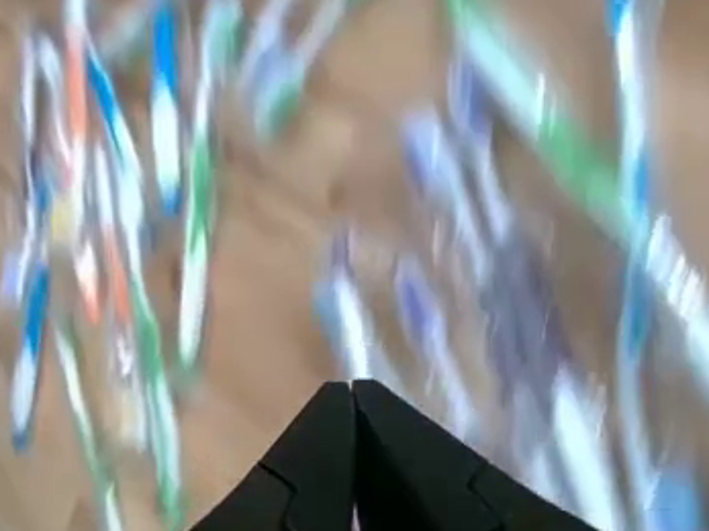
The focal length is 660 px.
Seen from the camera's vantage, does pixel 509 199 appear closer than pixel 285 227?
Yes

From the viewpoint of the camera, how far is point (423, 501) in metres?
0.066

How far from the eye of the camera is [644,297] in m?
0.207

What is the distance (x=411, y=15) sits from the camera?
26.2 cm

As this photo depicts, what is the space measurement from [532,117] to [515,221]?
3.6 cm

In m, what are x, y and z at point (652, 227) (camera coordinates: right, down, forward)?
(0.089, -0.011, 0.207)

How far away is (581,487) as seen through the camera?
0.698 ft

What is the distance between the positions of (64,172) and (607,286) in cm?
32.4

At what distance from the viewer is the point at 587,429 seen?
21.4 centimetres

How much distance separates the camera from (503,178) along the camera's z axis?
0.774ft

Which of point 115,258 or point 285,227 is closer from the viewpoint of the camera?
point 285,227

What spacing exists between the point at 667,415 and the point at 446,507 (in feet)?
0.531

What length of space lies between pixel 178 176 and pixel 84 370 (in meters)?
0.134

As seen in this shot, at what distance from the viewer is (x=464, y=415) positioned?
23.7cm

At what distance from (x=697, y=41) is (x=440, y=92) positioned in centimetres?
8.4

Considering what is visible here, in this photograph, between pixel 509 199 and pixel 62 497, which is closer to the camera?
pixel 509 199

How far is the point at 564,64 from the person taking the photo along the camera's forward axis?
22.6 cm

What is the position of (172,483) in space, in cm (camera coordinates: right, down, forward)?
(-9.3, 11.1, 32.7)

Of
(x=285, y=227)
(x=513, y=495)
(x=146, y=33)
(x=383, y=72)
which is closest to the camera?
(x=513, y=495)

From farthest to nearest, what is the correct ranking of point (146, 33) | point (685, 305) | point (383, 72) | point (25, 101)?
point (25, 101), point (146, 33), point (383, 72), point (685, 305)

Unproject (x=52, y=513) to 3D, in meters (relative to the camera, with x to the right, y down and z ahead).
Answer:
(-0.189, 0.155, 0.391)

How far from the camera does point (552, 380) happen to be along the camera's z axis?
221 mm

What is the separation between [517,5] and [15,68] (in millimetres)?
356
